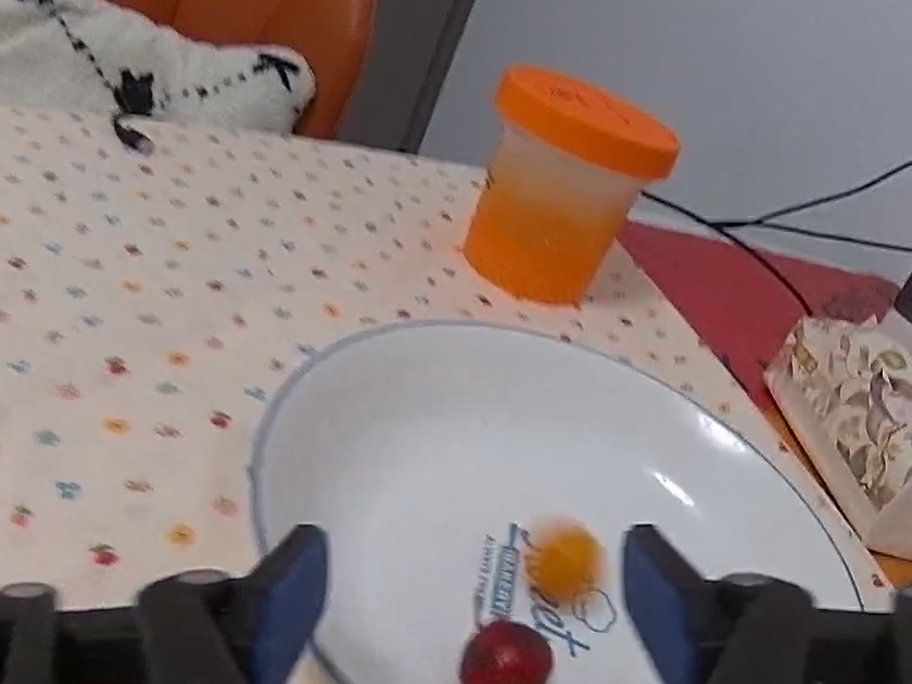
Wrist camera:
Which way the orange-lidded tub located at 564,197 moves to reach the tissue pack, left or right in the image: right.
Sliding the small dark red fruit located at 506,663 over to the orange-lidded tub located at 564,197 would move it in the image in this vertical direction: up.
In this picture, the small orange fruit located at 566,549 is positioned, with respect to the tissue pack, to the left.
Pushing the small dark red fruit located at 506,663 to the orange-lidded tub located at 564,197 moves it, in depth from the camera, farther
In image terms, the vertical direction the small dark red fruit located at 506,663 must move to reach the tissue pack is up.
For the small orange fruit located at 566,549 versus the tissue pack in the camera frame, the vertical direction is down.
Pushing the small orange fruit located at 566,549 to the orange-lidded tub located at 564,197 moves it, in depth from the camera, farther
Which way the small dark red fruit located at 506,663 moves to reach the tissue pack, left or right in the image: right.
